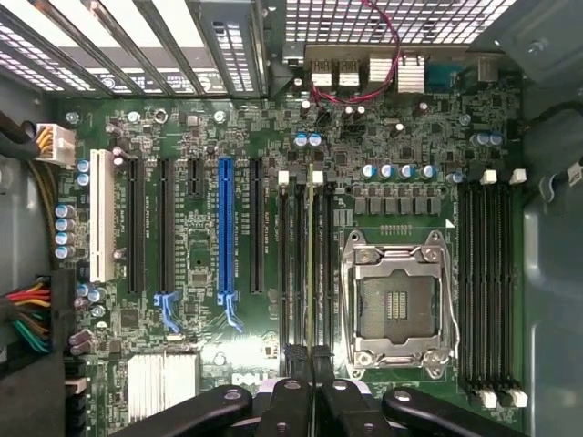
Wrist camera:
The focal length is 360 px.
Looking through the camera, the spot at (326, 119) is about 0.234 meters away.
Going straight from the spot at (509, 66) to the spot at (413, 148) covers 0.085 meters.
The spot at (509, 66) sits 0.242 meters from the camera.
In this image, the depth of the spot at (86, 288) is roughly 0.237 meters.
